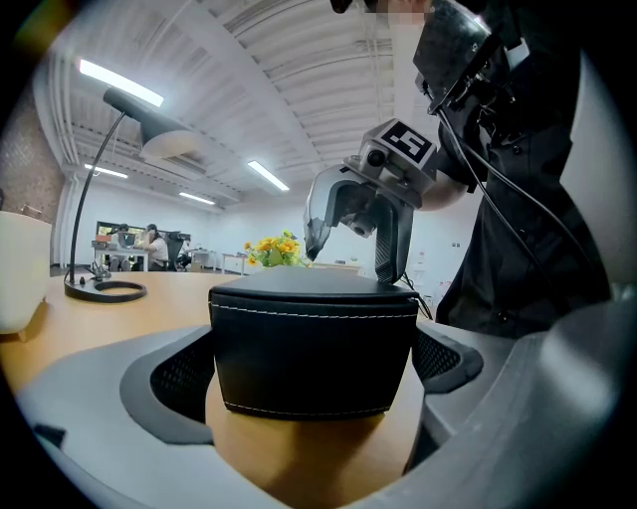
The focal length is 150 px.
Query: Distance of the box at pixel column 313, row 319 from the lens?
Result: 0.08 metres.
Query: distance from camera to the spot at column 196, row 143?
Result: 2.10 metres.
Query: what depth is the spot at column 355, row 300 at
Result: 0.08 metres.
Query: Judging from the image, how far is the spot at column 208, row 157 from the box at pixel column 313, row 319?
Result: 4.19 metres.
